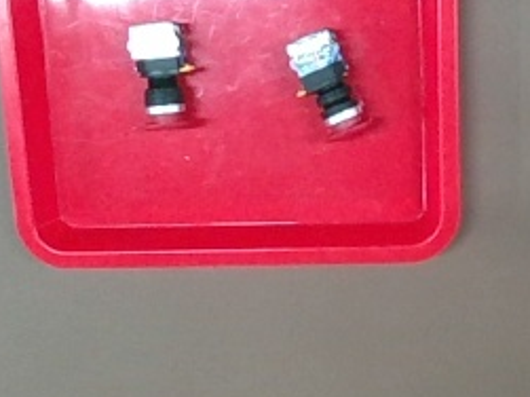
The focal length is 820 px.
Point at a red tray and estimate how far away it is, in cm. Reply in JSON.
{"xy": [248, 184], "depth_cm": 63.3}
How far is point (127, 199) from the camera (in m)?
0.640
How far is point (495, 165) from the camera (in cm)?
62.3
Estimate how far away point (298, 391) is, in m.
0.664
